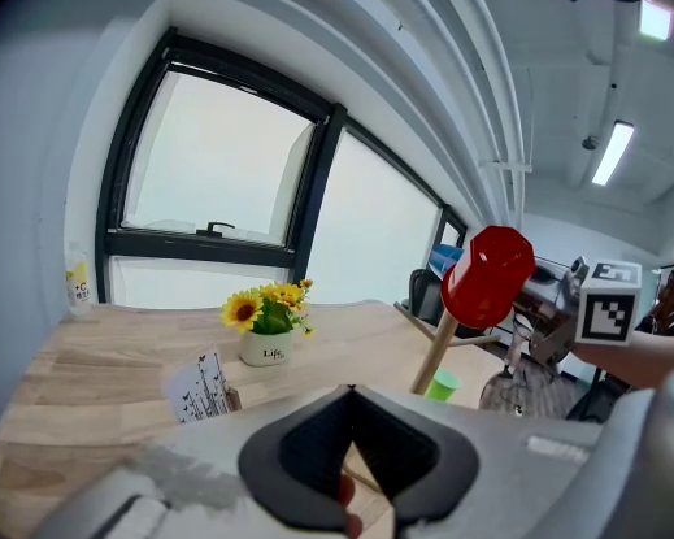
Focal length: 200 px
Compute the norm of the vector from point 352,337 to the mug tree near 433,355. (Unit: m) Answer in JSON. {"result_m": 0.448}
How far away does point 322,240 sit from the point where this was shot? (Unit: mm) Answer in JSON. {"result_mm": 1191}
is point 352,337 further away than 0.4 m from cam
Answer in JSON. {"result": true}
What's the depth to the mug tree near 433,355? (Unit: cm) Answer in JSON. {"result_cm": 20.8}
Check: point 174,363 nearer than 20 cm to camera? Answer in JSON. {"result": false}
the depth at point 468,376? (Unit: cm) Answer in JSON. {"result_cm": 50.2}
